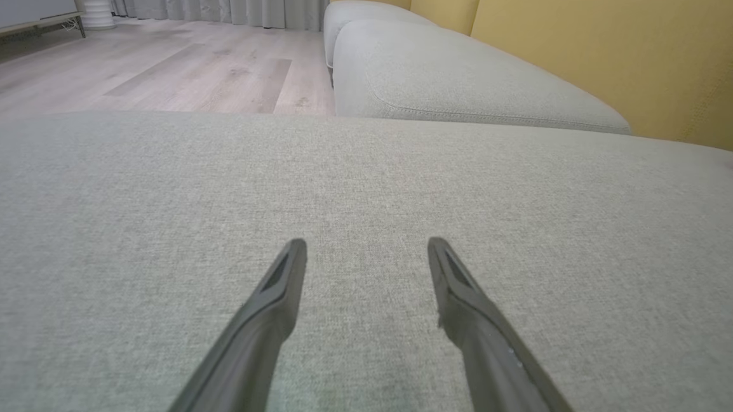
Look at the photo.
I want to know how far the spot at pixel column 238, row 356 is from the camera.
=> It's roughly 6.0 cm from the lens.
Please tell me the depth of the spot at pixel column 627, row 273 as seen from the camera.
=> About 16.8 cm from the camera.
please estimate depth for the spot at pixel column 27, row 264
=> Roughly 13.7 cm.
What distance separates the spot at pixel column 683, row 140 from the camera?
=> About 59.4 cm.
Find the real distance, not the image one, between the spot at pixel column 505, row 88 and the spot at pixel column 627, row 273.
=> I get 52.4 cm.
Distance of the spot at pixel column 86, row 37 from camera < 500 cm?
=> Yes
